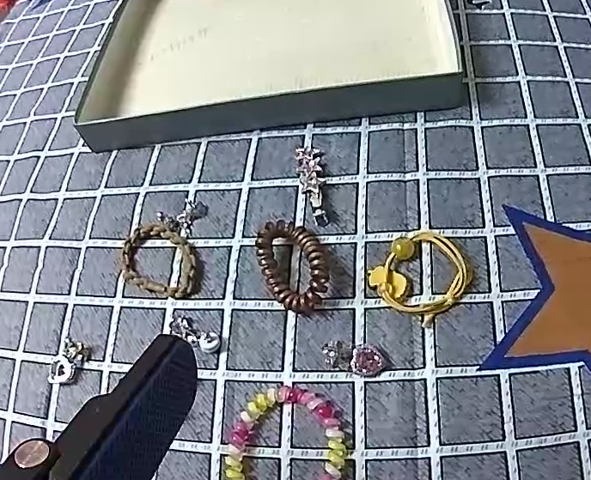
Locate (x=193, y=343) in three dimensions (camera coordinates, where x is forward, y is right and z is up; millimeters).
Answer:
(308, -62, -61)

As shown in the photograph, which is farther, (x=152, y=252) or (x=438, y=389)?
(x=152, y=252)

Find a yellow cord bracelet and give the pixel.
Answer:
(422,274)

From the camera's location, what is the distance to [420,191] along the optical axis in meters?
0.324

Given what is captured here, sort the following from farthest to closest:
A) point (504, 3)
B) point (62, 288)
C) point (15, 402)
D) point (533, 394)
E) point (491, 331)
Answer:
point (504, 3) > point (62, 288) > point (15, 402) > point (491, 331) > point (533, 394)

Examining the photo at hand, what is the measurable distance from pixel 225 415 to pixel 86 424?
8.11 inches

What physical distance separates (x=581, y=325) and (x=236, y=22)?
36.9 centimetres

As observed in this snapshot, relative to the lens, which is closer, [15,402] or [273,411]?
[273,411]

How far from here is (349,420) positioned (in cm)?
26.9

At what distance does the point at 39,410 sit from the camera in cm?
30.7

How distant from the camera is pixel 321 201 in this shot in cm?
33.7

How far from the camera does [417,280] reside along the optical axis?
29.7 cm

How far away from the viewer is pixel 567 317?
266 mm

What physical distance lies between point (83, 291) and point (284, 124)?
0.184 meters

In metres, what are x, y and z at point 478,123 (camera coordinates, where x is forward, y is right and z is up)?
(0.342, 0.124, 0.080)

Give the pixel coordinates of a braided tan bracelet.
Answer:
[159, 260]

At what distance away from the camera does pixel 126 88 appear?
1.406 ft

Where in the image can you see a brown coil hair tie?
(291, 264)

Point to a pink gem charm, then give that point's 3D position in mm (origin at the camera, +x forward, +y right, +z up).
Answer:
(363, 357), at (281, 35, -64)

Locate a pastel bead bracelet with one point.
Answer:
(287, 452)

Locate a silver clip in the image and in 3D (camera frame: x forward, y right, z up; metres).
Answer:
[310, 181], at (0.338, 0.009, 0.037)

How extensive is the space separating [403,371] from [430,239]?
80mm

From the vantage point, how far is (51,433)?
0.298m
